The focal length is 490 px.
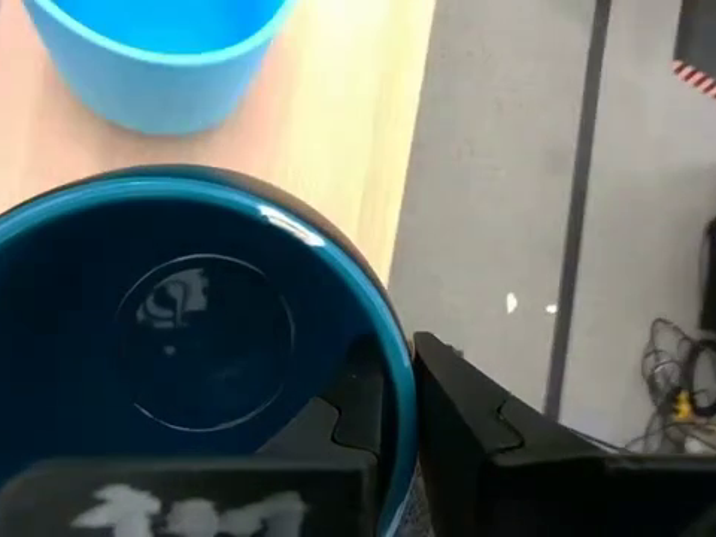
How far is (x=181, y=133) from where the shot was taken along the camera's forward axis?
210mm

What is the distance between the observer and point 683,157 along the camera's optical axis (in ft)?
6.153

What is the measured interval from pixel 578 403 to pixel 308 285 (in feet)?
5.672

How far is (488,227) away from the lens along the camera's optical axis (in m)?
1.494

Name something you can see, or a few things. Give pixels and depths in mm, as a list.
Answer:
- mug (211, 343): 148 mm

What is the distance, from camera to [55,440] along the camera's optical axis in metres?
0.122

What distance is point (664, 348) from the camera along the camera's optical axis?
1801mm

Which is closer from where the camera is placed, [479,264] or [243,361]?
[243,361]

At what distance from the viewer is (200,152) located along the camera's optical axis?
8.72 inches

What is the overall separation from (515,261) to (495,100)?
50.9 centimetres

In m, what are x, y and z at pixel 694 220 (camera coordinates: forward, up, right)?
(1.890, 0.188, 1.305)

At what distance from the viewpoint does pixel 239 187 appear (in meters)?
0.090

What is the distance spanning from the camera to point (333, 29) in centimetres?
24.9

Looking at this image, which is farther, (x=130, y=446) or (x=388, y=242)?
(x=388, y=242)

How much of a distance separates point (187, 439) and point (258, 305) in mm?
45

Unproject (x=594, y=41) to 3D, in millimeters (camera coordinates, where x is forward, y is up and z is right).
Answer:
(1701, 797, 827)

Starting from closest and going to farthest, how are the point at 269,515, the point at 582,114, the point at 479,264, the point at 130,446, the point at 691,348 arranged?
the point at 269,515
the point at 130,446
the point at 479,264
the point at 582,114
the point at 691,348

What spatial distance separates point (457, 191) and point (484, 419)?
56.41 inches
